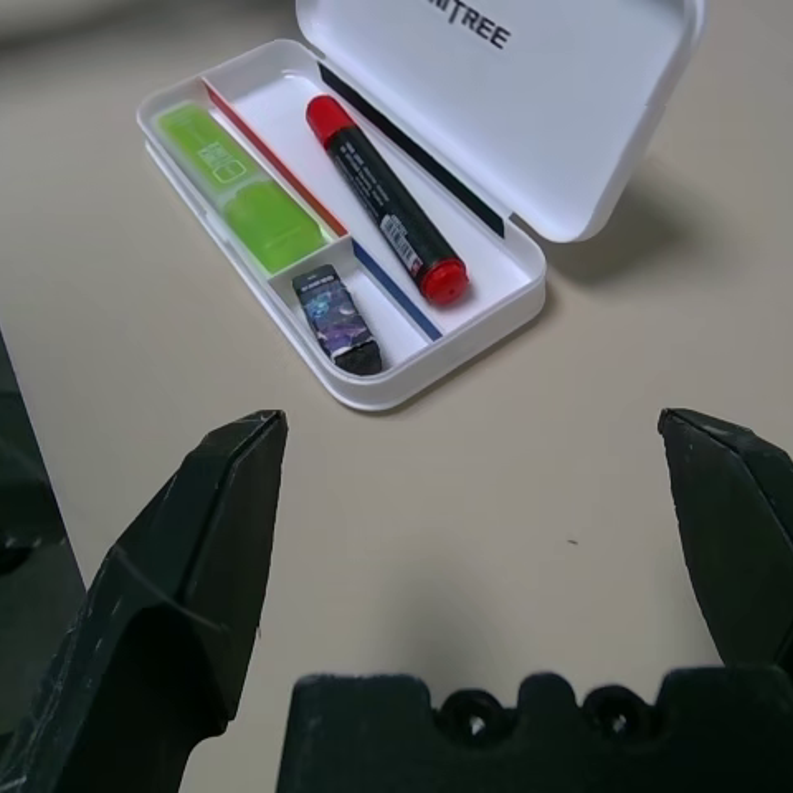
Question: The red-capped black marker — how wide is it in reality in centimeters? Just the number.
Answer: 1.6

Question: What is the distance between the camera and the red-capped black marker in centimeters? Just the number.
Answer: 22.2

